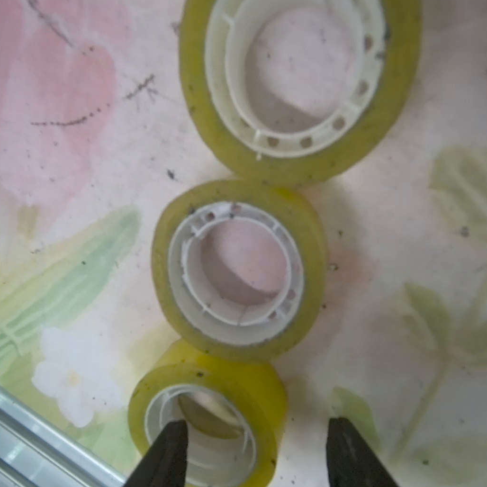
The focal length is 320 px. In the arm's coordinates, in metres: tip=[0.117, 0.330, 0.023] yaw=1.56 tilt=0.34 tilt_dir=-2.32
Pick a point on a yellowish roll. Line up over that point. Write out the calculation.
Yellowish roll: at (231, 448)
Where the gripper would land: (255, 440)
Gap right in the picture: about -0.009 m
Gap up in the picture: about -0.010 m
Picture right, in the arm's axes = (cos(yaw), sin(yaw)) = (cos(1.56), sin(1.56)) = (0.011, 1.000)
Picture up, in the arm's axes = (-sin(yaw), cos(yaw)) = (-1.000, 0.011)
Move = gap right * picture right + gap up * picture up = -0.009 * (0.011, 1.000) + (-0.010) * (-1.000, 0.011) = (0.010, -0.009) m
Target = tip + move = (0.117, 0.330) + (0.010, -0.009) = (0.127, 0.321) m
Length of the move = sqrt(0.010^2 + (-0.009)^2) = 0.013 m
Lined up already (within 0.02 m)? 0.013 < 0.02, so yes
